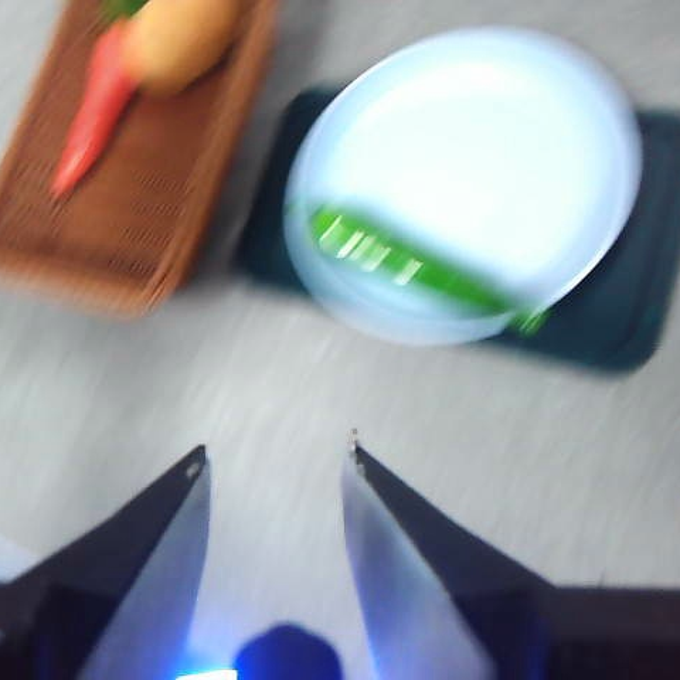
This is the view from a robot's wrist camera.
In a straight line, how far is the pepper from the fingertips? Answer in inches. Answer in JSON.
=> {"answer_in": 10.5}
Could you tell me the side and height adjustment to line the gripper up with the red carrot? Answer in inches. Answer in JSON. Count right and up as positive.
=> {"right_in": -5.6, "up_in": 2.1}
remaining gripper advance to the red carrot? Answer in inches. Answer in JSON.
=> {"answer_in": 16.1}
